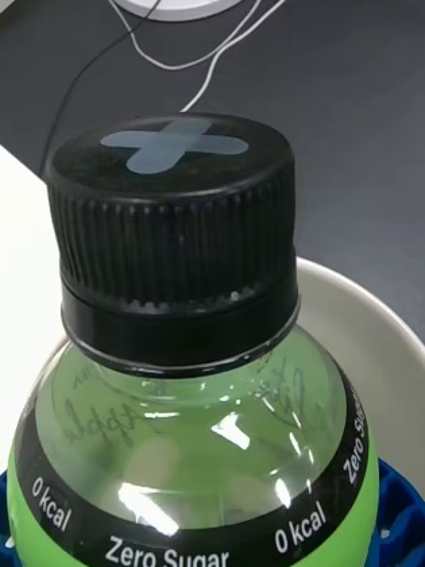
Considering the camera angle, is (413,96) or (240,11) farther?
(240,11)

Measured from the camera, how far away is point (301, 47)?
147.8 centimetres

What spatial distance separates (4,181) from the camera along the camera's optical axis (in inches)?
22.26

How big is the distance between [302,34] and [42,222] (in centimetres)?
122.5

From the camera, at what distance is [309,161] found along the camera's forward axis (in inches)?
53.15

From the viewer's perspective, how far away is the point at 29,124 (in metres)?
1.498

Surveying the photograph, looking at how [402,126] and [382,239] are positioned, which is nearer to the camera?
[382,239]

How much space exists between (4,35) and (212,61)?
683 mm

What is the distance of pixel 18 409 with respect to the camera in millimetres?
484

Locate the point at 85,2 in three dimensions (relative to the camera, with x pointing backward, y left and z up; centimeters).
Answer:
(-164.0, 40.0, 88.8)

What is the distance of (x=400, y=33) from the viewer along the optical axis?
1.455 meters

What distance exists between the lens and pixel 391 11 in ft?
4.869

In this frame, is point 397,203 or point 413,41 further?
point 413,41

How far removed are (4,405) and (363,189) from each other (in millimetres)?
1051

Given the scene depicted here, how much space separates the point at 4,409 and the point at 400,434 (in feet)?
1.177

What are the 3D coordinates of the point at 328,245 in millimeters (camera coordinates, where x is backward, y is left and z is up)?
(-1269, -275, 92)

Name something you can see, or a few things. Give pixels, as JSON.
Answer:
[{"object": "black screw cap", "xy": [174, 223]}]

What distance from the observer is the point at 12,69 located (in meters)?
1.579
